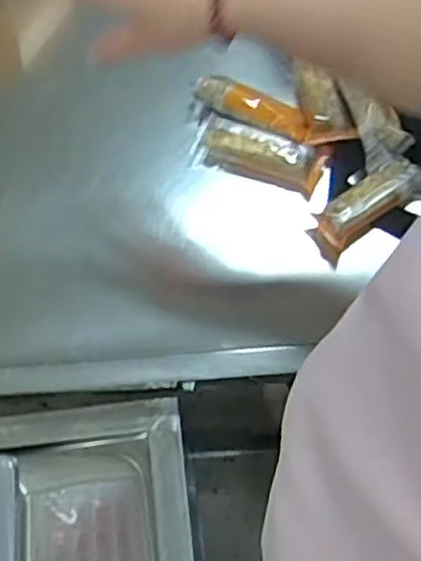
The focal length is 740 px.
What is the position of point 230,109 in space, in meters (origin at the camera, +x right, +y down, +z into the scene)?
(0.020, -0.173, 0.746)

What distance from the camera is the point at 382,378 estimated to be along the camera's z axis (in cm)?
32.0

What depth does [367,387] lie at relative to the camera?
32.7 cm

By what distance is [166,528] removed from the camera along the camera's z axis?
65.2cm

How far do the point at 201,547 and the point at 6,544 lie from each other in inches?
22.72

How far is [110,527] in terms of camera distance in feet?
2.111

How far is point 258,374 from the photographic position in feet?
2.153

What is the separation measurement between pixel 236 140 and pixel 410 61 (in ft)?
0.858

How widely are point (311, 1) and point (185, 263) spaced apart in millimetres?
341

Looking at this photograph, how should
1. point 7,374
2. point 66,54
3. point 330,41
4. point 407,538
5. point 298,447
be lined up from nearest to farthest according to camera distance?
1. point 407,538
2. point 298,447
3. point 330,41
4. point 7,374
5. point 66,54

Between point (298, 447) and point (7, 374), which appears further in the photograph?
point (7, 374)

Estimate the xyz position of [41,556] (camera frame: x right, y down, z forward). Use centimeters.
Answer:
(-13.8, 22.7, 60.2)

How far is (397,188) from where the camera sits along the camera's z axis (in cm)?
68.4

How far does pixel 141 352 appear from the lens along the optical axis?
66.4cm

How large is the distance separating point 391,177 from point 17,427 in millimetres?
420

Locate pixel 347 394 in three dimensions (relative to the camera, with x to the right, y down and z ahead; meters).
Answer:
(0.064, 0.053, 0.338)

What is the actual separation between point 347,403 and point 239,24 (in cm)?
29.1

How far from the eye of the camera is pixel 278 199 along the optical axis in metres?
0.755

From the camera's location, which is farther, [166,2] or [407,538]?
[166,2]

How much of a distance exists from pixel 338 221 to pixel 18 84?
514mm

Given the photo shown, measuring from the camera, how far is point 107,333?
672 mm

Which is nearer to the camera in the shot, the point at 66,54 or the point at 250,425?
the point at 66,54

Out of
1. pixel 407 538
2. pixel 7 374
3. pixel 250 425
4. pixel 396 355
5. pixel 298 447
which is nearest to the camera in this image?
pixel 407 538
